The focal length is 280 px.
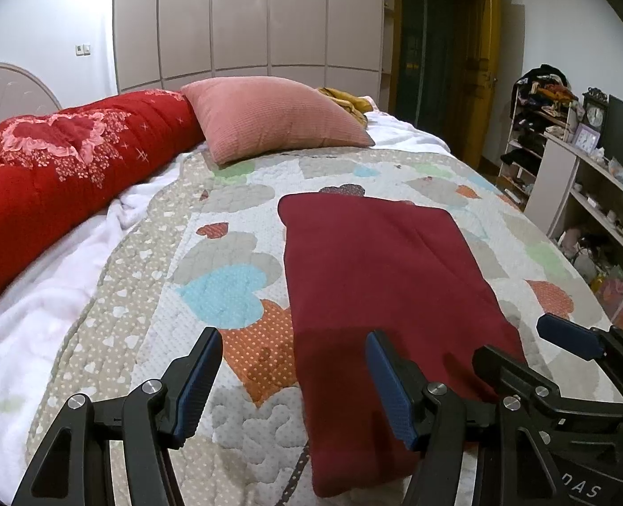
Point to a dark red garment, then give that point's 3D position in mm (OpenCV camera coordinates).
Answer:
[386, 289], at (52, 25, 184)

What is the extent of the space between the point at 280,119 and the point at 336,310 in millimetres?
479

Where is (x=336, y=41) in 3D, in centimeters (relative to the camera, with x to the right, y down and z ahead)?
(21.8, -158.2, 159.7)

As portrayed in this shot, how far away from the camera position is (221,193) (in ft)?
1.43

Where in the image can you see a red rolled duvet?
(51, 178)

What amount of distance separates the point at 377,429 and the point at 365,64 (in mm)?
2267

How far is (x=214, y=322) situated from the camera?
0.756 feet

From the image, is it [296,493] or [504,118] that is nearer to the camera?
[296,493]

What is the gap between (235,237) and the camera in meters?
0.34

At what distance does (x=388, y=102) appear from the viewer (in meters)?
2.44

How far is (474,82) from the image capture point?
1959 mm

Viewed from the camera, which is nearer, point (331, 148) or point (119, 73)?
point (331, 148)

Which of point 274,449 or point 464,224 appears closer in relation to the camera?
point 274,449

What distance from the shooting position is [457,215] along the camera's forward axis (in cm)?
40.4

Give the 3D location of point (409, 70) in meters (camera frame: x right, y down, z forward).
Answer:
(1.130, -2.055, 2.456)

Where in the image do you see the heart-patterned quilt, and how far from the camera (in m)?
(225,262), 0.299 m

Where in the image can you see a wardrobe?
(247, 26)

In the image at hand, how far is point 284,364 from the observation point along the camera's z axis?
0.20 m

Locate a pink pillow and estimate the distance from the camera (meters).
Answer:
(279, 115), 0.519 meters

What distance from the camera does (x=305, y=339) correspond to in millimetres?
163

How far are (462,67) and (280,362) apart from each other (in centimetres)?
328.8

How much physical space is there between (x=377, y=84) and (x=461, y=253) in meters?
2.13
